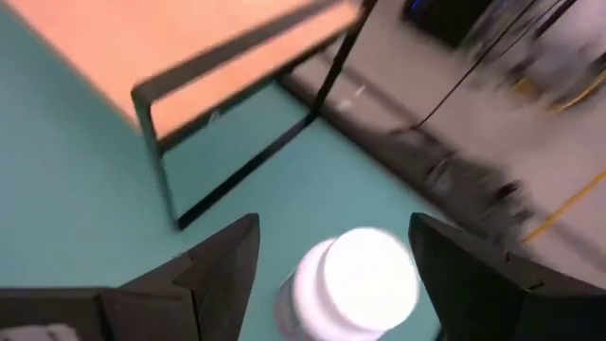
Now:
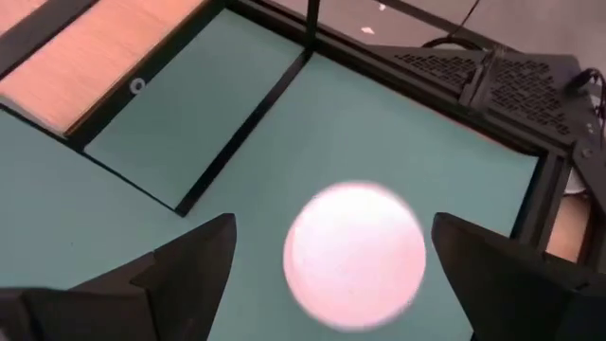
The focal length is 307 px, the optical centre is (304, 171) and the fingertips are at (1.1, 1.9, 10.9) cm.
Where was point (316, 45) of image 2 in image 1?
[321, 111]
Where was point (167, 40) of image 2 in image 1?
[241, 89]
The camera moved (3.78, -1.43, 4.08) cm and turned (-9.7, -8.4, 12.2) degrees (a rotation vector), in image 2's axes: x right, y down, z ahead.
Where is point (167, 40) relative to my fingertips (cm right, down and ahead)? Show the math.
Same point in image 1: (241, 89)
Lens distortion: small
Without the rotation = (241, 89) rotated by (9.7, 8.4, -12.2) degrees = (262, 44)
Parallax in x = 262 - 167 = 95 px
Pixels from centre = 262 - 304 = -42 px
Depth = (focal length * move right - pixels from centre * move ahead) / parallax = (307 * 3.78 - (-42) * 4.08) / 95 = (1160.46 - (-171.36)) / 95 = 1331.82 / 95 = 14.0 cm
Right of the camera = (x - centre x) * depth / focal length = (167 - 304) * 14.0 / 307 = -6.2 cm
Down from the camera = (y - centre y) * depth / focal length = (40 - 171) * 14.0 / 307 = -6.0 cm
Offset = (right, down, depth) - fingertips = (-6.2, -6.0, 14.0) - (1.1, 1.9, 10.9) = (-7.3, -7.9, 3.1) cm
Would closing now pinch that exact spot? no
